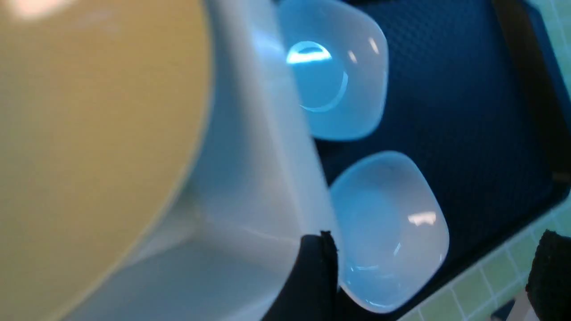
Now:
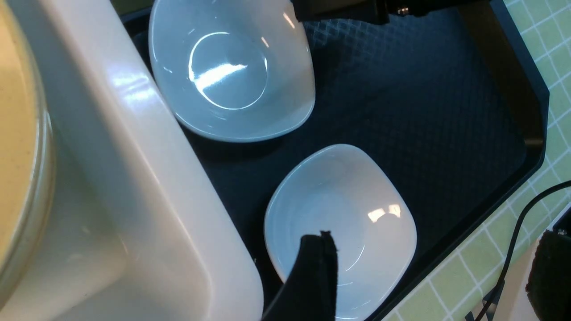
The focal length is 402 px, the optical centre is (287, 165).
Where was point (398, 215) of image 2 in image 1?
[433, 223]
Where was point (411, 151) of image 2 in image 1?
[451, 168]
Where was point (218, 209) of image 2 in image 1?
[326, 188]
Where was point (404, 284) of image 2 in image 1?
[429, 286]
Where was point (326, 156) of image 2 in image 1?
[381, 160]
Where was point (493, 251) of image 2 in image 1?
[510, 269]
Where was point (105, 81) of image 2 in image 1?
[260, 76]
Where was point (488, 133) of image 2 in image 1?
[521, 162]
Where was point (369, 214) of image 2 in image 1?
[409, 217]
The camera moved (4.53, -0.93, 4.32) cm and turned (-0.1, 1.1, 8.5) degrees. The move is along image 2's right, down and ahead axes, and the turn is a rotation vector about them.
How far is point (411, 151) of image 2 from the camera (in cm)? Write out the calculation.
Match in image 1: (451, 168)
Lens distortion: small
Corrected for the turn = (451, 168) rotated by (0.1, -1.1, -8.5) degrees = (441, 144)
Parallax in x = 441 − 411 = 30 px
Pixels from centre = 441 − 287 = 154 px
Depth = (focal length × move right − pixels from centre × move ahead) / parallax = (402 × 4.53 − 154 × 4.32) / 30 = (1821.06 − 665.28) / 30 = 1155.78 / 30 = 38.5 cm
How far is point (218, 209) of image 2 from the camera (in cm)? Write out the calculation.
Match in image 1: (326, 188)
Lens distortion: small
Corrected for the turn = (326, 188) rotated by (0.1, -1.1, -8.5) degrees = (321, 182)
Parallax in x = 321 − 218 = 103 px
Pixels from centre = 321 − 287 = 34 px
Depth = (focal length × move right − pixels from centre × move ahead) / parallax = (402 × 4.53 − 34 × 4.32) / 103 = (1821.06 − 146.88) / 103 = 1674.18 / 103 = 16.3 cm
